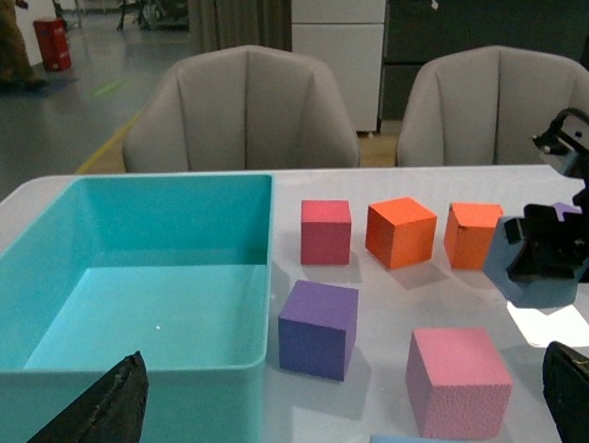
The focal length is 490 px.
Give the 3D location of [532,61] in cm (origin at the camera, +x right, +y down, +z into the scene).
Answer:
(50.3, -33.7, 104.5)

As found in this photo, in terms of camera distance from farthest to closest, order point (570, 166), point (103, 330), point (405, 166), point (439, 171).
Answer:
point (405, 166)
point (439, 171)
point (103, 330)
point (570, 166)

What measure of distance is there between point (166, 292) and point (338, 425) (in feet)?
0.84

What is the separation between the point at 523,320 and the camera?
497 mm

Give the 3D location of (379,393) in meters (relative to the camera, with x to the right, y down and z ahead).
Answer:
(0.074, 0.148, 0.413)

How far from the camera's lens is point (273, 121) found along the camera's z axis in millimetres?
1038

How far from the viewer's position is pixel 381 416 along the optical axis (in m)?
0.39

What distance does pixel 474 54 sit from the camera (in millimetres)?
1062

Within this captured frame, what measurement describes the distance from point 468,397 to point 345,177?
0.54 meters

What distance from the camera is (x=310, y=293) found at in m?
0.43

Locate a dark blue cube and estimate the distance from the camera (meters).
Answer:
[540,294], 0.391 meters

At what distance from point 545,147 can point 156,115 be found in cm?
80.0

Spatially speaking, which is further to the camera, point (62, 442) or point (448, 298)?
point (448, 298)

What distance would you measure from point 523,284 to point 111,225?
46.5 centimetres

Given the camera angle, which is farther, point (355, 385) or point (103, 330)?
point (103, 330)

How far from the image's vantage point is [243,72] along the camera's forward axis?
1051mm

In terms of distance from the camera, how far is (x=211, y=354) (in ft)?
1.50

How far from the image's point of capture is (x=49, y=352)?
0.46 meters
